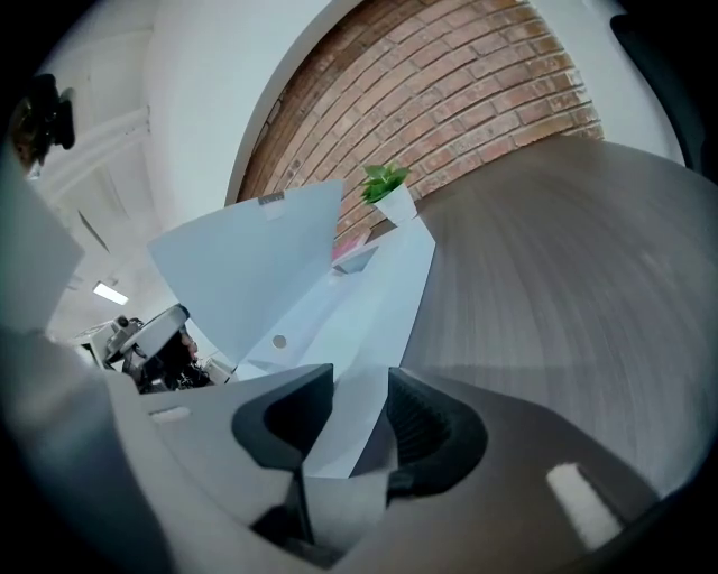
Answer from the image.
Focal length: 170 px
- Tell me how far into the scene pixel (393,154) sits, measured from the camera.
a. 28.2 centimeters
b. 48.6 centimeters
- b
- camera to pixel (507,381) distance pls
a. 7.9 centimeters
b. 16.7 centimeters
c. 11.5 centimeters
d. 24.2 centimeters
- a
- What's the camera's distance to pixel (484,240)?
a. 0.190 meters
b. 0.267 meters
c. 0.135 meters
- a
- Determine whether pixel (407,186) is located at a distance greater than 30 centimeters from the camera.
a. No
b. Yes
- b
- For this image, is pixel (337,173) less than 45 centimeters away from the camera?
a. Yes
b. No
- b
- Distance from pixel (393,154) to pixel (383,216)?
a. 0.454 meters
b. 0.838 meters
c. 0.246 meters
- c
